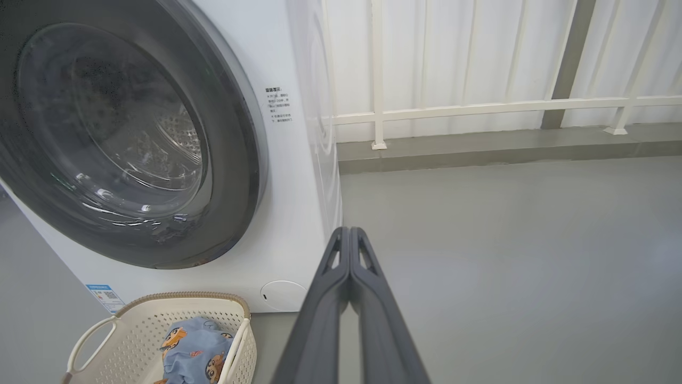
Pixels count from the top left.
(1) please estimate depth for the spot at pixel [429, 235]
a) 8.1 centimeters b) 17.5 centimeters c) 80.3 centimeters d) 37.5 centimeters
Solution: c
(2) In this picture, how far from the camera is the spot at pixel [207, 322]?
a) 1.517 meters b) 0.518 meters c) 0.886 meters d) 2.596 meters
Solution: b
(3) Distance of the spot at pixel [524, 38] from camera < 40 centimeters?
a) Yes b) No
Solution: b
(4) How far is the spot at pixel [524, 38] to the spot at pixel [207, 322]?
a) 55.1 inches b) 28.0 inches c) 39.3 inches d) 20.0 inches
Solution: a
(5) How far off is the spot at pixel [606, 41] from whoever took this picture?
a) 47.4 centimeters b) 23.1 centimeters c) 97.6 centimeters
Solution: c
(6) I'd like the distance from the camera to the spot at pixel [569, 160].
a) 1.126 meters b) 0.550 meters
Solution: a
